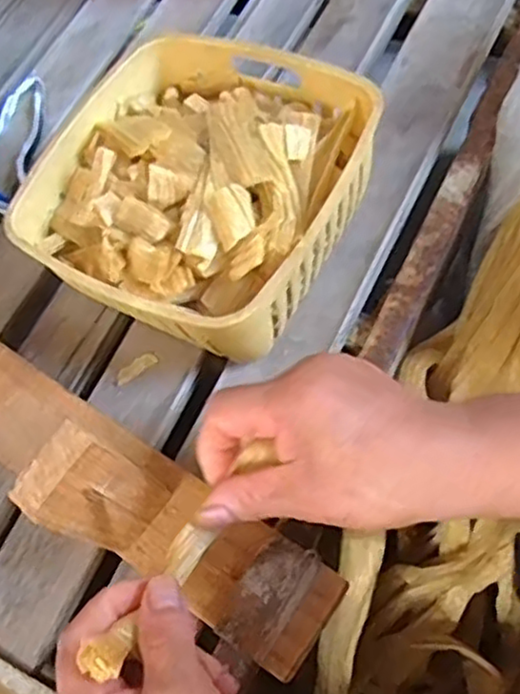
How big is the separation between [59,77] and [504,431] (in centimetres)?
48.6

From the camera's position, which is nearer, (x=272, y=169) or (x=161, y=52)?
(x=272, y=169)

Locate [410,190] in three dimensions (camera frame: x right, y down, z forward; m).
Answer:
(0.100, -0.104, 0.479)

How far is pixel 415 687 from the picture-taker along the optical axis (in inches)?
21.16

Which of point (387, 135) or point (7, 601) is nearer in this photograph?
point (7, 601)

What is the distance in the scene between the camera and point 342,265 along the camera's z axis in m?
0.46

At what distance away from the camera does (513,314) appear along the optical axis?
0.42 metres

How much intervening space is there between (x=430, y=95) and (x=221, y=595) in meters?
0.37

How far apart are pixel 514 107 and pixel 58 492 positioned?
0.37 meters

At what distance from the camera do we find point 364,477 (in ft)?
0.92

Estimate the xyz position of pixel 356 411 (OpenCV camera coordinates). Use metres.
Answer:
(0.039, 0.026, 0.285)

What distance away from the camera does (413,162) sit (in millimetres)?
489

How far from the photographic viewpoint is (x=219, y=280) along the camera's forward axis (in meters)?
0.39

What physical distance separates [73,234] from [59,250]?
1.4 centimetres

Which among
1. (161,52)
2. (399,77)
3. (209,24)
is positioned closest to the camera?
(161,52)

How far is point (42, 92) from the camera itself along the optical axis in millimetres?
587

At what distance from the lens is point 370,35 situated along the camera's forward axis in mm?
539

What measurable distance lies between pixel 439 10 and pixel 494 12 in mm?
40

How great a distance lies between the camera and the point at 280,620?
337 mm

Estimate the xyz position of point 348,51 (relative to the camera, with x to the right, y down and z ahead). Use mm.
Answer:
(66, -221, 541)

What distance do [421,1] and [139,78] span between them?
250 millimetres

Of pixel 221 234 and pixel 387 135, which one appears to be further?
pixel 387 135

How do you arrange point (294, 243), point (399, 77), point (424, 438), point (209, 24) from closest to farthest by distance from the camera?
point (424, 438), point (294, 243), point (399, 77), point (209, 24)
